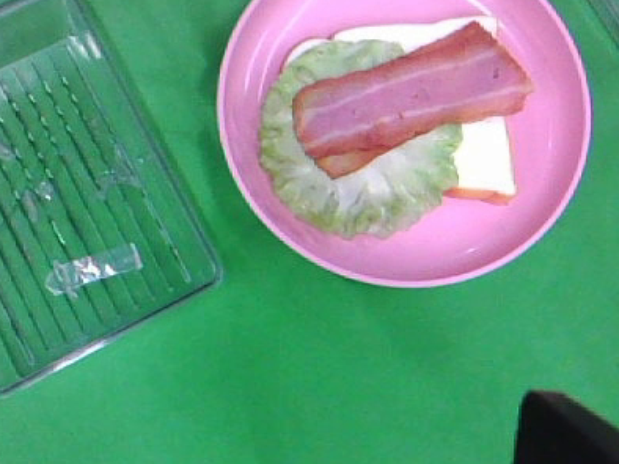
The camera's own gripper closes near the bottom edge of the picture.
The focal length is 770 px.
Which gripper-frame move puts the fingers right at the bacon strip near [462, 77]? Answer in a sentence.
To land the fingertips on the bacon strip near [462, 77], translate the gripper 0.123 meters to the right, 0.006 meters up and 0.338 meters forward.
